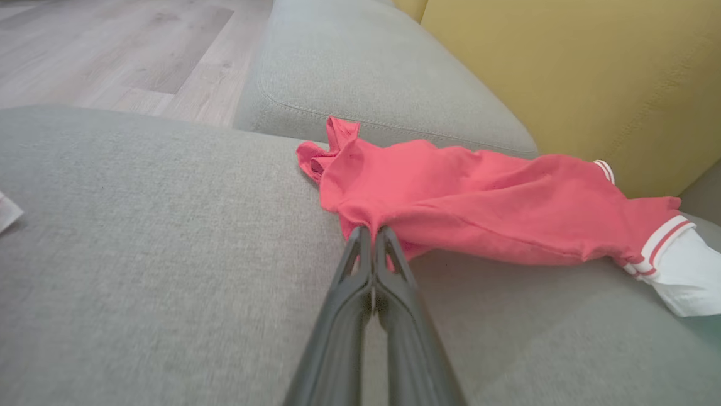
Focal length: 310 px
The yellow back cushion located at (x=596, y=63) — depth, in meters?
It's about 0.548 m away.
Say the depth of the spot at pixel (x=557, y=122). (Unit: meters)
Depth: 0.612 m.
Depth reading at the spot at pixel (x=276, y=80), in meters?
I'd say 0.479 m.
